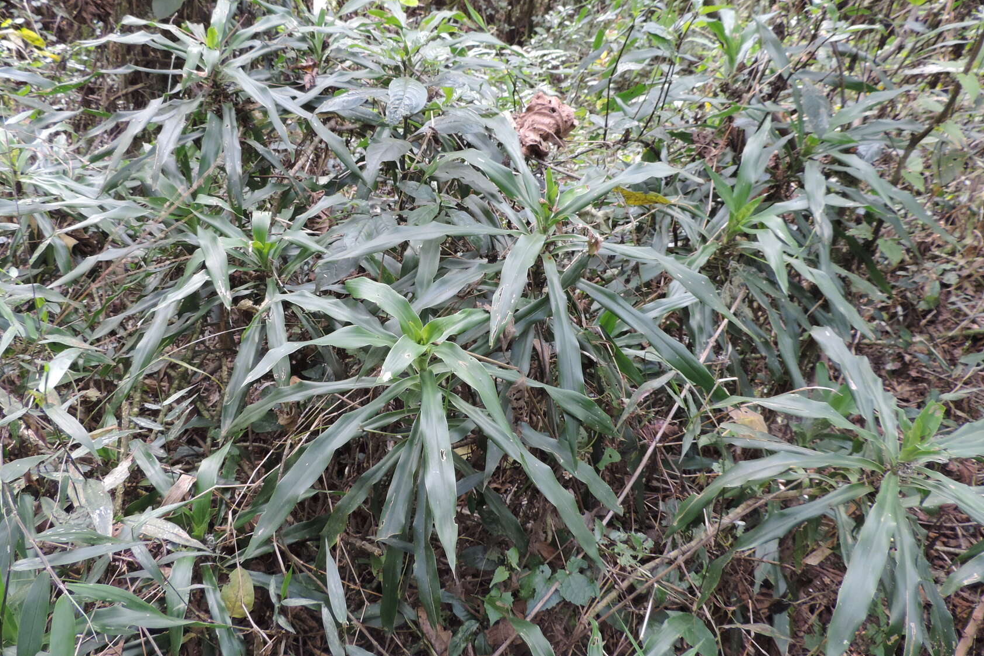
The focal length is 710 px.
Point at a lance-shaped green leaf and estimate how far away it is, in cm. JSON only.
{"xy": [762, 475], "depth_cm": 104.1}
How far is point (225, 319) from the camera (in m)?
1.37
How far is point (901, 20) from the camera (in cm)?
170.2
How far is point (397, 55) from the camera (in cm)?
150.7
